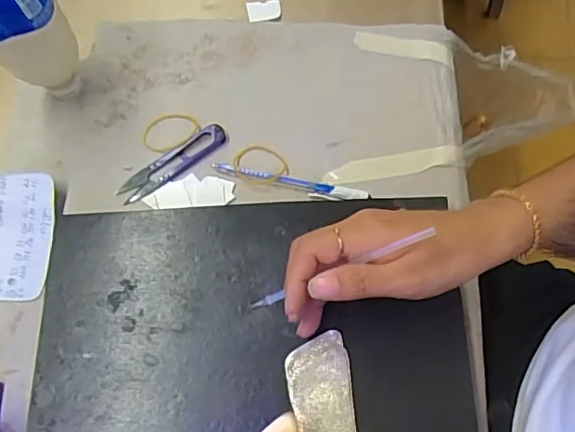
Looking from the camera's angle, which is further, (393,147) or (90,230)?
(393,147)

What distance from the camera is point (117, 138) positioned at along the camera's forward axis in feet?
1.56

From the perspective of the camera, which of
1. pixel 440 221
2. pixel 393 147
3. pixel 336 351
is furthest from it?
pixel 393 147

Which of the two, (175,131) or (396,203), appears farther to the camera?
(175,131)

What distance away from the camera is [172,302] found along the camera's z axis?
15.45 inches

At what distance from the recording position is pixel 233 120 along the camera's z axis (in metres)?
0.48

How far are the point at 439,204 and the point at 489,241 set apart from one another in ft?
0.34

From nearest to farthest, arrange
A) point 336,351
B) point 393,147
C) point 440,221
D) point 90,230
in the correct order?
point 440,221, point 336,351, point 90,230, point 393,147

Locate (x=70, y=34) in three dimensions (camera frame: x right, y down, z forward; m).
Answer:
(-0.174, -0.143, 0.455)

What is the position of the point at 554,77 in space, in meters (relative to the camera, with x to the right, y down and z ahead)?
(0.290, -0.149, 0.594)

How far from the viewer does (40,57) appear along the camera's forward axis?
0.44 metres

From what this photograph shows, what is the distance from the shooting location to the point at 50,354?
379 millimetres

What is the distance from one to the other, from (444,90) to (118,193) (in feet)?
0.97

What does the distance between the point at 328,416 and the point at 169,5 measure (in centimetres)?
41.5

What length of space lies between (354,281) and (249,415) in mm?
127

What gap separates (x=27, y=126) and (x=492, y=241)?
39.2 cm

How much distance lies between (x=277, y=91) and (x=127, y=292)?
221 millimetres

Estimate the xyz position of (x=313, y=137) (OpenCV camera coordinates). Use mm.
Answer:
(22, -66, 471)

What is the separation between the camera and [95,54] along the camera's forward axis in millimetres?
515

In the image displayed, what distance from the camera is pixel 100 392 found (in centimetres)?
36.7

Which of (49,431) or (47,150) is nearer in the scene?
(49,431)

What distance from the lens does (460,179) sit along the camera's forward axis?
1.502ft

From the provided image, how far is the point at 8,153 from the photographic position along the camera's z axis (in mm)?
474
